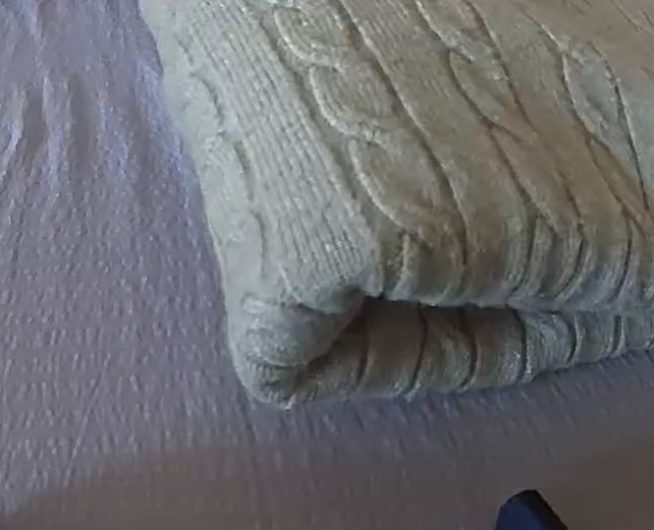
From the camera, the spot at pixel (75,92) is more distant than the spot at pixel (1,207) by 4.0 cm.
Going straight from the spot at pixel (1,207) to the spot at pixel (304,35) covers 10.2 cm.
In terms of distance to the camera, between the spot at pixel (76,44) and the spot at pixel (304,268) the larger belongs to the spot at pixel (76,44).
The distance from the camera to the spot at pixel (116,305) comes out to 13.9 cm.
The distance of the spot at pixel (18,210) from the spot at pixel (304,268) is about 10.9 cm.
